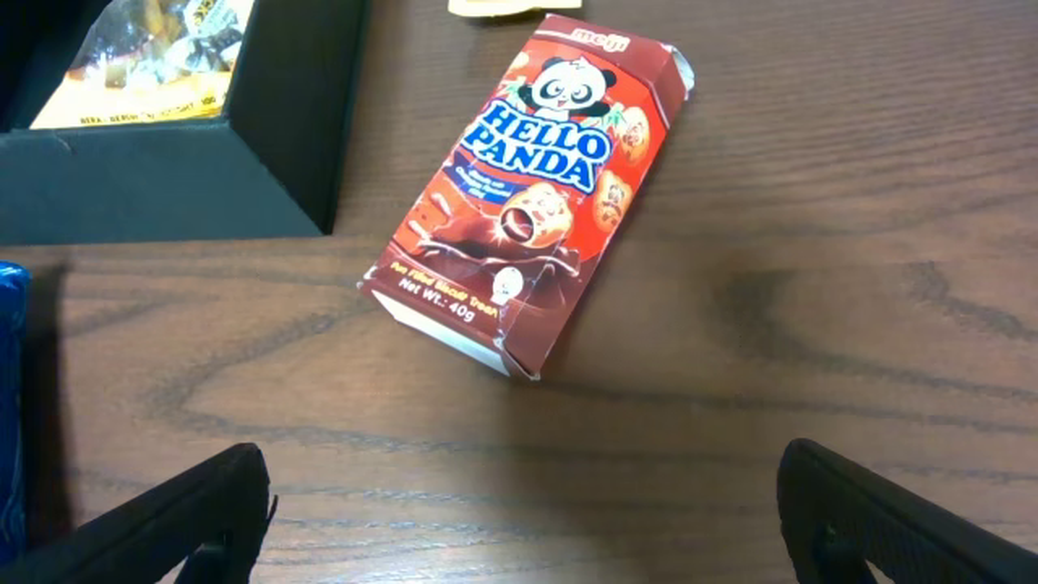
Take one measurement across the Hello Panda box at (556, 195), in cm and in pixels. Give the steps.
Real span ≈ 6.8 cm
Opposite edges: (458, 142), (616, 227)
Apparent span = √((616 − 458)² + (227 − 142)²) = 179 px
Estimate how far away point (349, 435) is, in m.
0.203
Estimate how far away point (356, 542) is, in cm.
18.8
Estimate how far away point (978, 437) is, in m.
0.185
